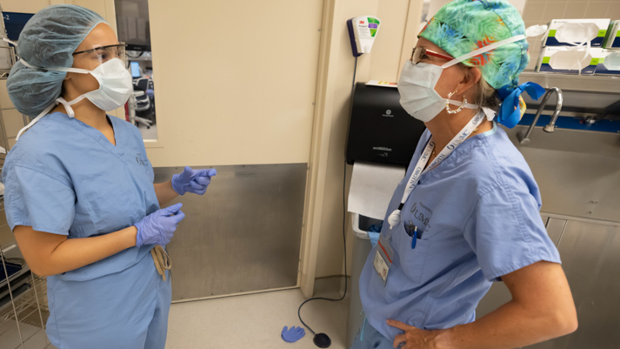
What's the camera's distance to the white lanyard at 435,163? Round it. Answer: 97 cm
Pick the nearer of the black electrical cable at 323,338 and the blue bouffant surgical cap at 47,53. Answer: the blue bouffant surgical cap
